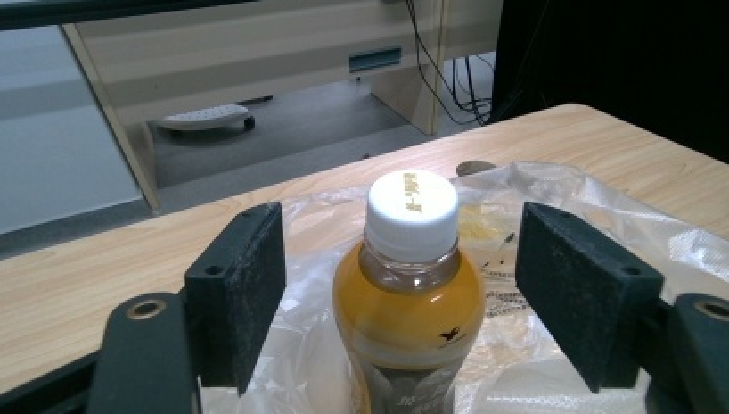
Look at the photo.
[request] Give a pixel on a bottle, and its distance along the optical axis in cm.
[reply] column 407, row 306, 12.9 centimetres
[request] Please tell me whether the spot at pixel column 717, row 288 or the white cap is farther from the camera.
[reply] The spot at pixel column 717, row 288
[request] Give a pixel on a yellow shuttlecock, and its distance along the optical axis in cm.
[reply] Yellow shuttlecock not visible
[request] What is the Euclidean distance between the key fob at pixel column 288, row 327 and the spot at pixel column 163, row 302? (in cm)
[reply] Not in view
